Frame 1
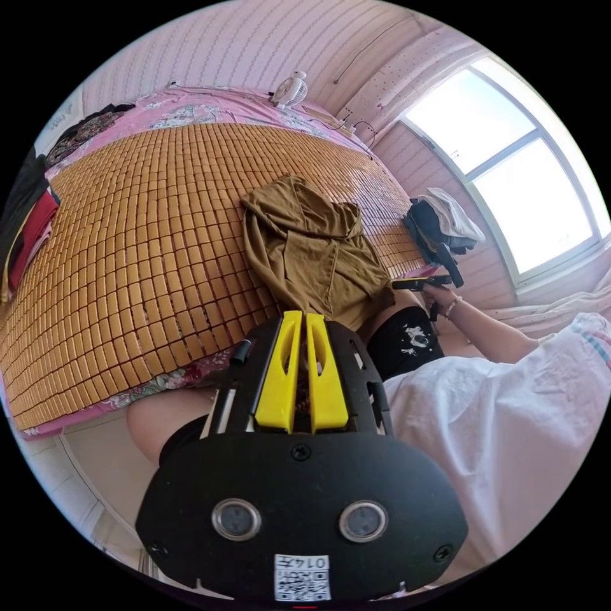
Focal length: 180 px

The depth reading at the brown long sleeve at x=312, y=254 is 18.3 inches.
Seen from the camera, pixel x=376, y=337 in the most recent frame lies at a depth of 21.0 inches.
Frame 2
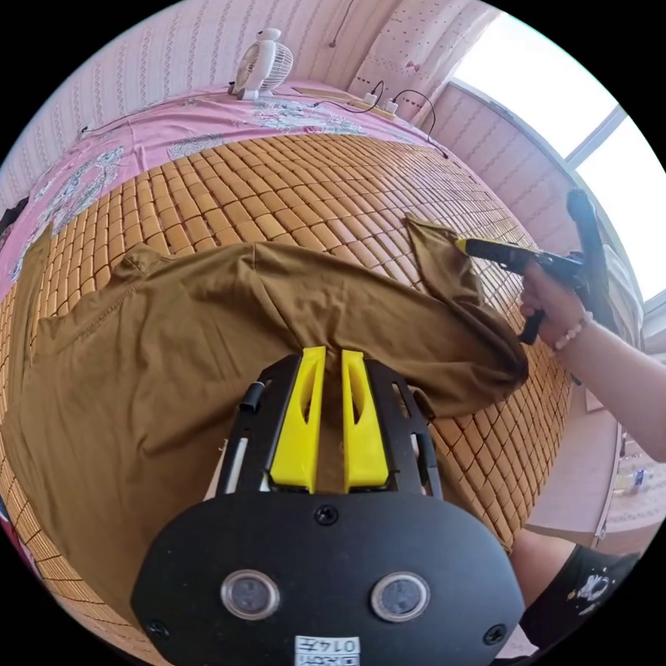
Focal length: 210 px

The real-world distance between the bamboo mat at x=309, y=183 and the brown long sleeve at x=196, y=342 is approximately 13.1 inches.
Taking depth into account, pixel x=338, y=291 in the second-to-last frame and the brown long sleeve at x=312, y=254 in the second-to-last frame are 4.8 inches apart.
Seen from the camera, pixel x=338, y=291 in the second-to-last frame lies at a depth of 19.0 inches.
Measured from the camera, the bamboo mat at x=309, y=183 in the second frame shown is 13.3 inches away.
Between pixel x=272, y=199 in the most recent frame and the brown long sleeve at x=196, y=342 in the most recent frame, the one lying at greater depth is pixel x=272, y=199 in the most recent frame.
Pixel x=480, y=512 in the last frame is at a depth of 8.3 inches.
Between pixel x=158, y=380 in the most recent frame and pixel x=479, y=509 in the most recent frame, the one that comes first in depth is pixel x=158, y=380 in the most recent frame.
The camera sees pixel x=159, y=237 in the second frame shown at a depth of 8.9 inches.
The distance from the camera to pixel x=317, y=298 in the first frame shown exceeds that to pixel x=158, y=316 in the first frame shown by 6.9 inches.
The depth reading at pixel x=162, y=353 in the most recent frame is 7.3 inches.
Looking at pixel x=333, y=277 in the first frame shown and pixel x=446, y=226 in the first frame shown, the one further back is pixel x=446, y=226 in the first frame shown.
